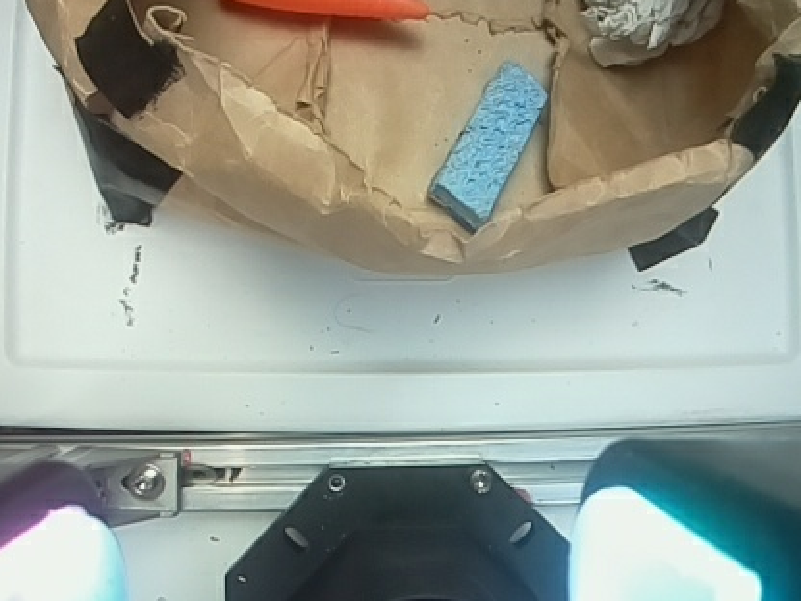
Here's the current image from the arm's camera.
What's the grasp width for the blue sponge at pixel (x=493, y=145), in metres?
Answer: 0.026 metres
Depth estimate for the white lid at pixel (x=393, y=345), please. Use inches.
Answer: 11.0 inches
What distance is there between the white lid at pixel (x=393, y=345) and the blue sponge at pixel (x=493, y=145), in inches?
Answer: 3.7 inches
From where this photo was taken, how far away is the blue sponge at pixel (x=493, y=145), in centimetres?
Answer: 26.4 centimetres
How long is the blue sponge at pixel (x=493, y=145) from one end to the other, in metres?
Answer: 0.067 metres
